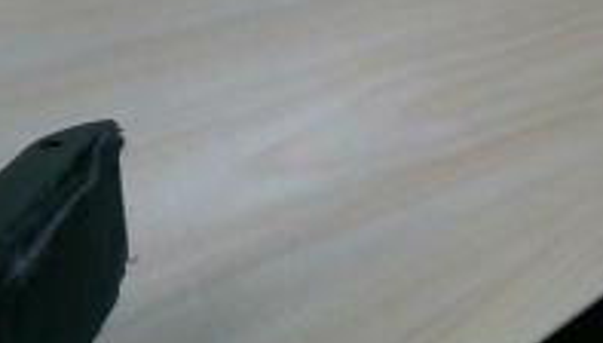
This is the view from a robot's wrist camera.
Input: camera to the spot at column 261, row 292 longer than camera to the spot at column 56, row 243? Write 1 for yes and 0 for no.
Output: 1
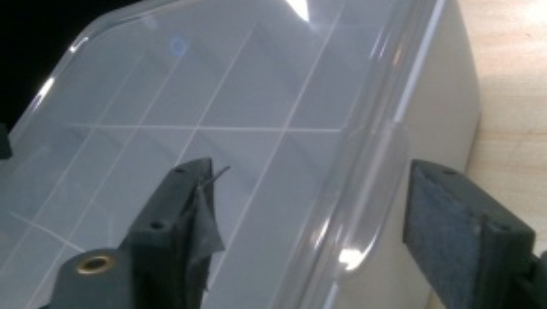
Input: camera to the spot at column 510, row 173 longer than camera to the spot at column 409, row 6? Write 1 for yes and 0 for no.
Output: 1
